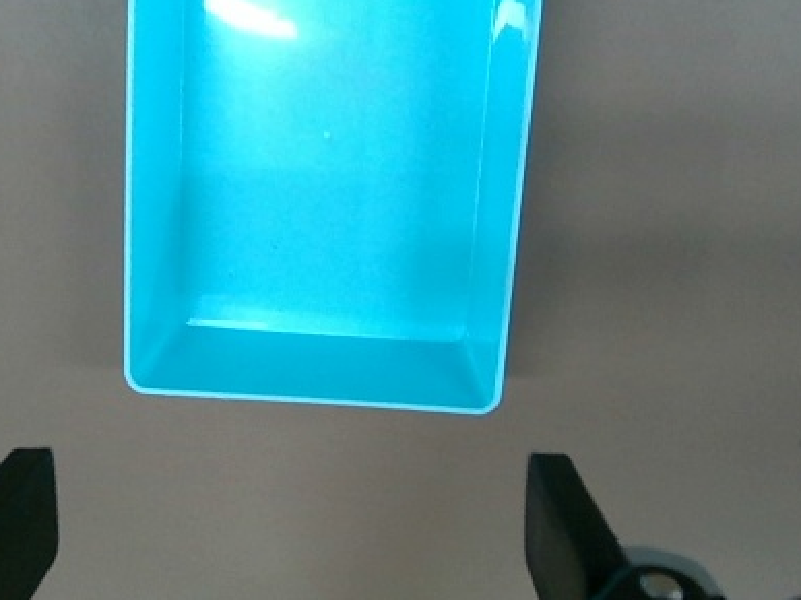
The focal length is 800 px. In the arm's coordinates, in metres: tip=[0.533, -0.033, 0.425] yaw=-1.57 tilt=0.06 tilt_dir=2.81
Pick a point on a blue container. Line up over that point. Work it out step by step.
Blue container: at (331, 34)
Going straight down, the gripper lands at: (339, 195)
Error right in the picture ≈ -0.003 m
Error up in the picture ≈ 0.117 m
Picture right, in the arm's axes = (cos(yaw), sin(yaw)) = (cos(-1.57), sin(-1.57)) = (0.001, -1.000)
Picture up, in the arm's axes = (-sin(yaw), cos(yaw)) = (1.000, 0.001)
Move = error right × picture right + error up × picture up = -0.003 × (0.001, -1.000) + 0.117 × (1.000, 0.001) = (0.117, 0.003) m
New position = tip + move = (0.533, -0.033) + (0.117, 0.003) = (0.650, -0.030) m
Distance to move = √(0.117² + 0.003²) = 0.117 m
Lined up already (within 0.02 m)? 0.117 ≥ 0.02, so no
